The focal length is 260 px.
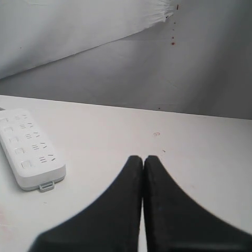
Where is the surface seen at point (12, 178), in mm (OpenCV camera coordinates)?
(-180, 82, 429)

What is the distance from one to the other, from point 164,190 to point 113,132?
50.3 cm

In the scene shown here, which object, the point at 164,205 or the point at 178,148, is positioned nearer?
the point at 164,205

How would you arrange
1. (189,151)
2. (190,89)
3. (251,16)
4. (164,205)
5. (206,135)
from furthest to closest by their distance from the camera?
(190,89) → (251,16) → (206,135) → (189,151) → (164,205)

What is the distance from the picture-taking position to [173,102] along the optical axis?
101.0cm

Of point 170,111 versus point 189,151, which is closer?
point 189,151

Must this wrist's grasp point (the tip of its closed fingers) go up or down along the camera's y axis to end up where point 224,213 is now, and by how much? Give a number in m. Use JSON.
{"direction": "down", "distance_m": 0.105}

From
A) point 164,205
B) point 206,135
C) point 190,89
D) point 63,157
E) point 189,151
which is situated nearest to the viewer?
point 164,205

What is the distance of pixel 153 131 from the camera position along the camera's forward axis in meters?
0.609

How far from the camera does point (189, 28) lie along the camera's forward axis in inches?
34.36

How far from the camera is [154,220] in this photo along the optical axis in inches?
2.68

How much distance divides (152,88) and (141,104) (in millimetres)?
81

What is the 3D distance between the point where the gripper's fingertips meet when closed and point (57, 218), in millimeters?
280

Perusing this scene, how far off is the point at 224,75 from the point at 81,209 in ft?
2.534

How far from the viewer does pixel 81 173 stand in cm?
45.3

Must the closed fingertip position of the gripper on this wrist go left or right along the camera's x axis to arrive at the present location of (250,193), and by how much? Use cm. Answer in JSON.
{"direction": "right", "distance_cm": 20.6}

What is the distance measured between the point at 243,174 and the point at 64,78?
713mm

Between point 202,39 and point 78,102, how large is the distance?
51.9 centimetres

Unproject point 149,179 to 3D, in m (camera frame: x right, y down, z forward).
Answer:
(0.009, 0.019, 0.094)

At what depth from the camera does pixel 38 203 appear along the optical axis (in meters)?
0.386

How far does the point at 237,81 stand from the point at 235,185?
1.998 feet

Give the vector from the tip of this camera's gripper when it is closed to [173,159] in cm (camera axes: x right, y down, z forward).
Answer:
(8.5, 3.7, 39.1)

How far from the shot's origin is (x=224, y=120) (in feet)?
2.322

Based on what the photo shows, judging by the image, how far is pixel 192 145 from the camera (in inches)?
22.37

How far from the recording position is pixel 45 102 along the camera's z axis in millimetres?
703

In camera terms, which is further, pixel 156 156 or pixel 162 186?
pixel 156 156

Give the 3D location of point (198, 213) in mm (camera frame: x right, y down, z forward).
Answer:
(19, 24, 70)
